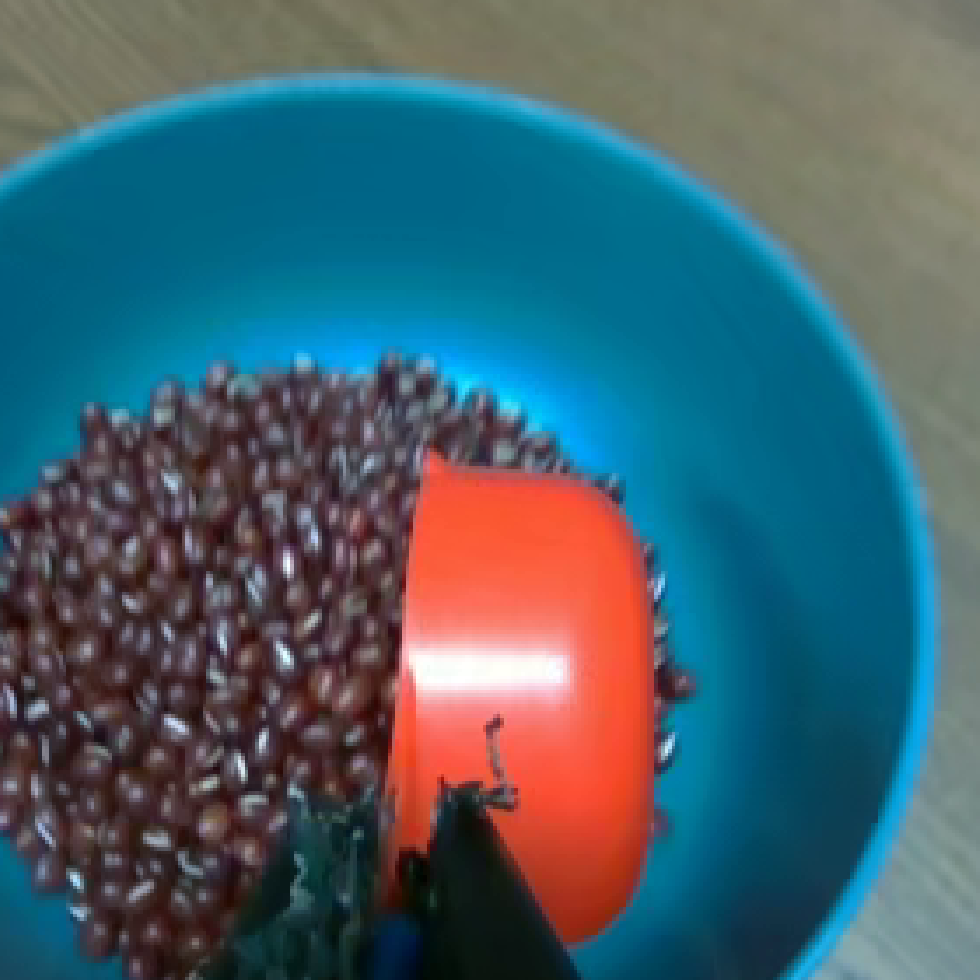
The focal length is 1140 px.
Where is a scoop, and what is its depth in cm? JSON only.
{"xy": [526, 624], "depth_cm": 12.3}
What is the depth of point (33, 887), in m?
0.180
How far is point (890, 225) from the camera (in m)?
0.324
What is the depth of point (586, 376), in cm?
22.4
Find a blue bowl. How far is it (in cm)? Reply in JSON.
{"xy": [341, 218], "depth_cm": 21.8}
